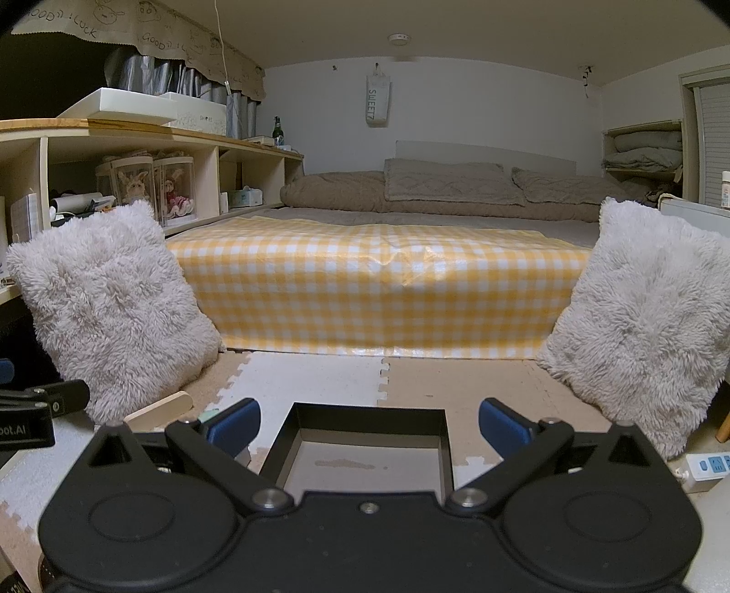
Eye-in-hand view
The point at (289,204) sits 5.4 ft from the camera.
The image puts the point at (544,180) at a depth of 5.4 ft.
The point at (218,324) is at a depth of 2.3 ft.
Looking at the point at (159,542) and the point at (404,154), the camera sits closer to the point at (159,542).
Looking at the point at (567,386) and the point at (276,155), what sits nearer the lens is the point at (567,386).
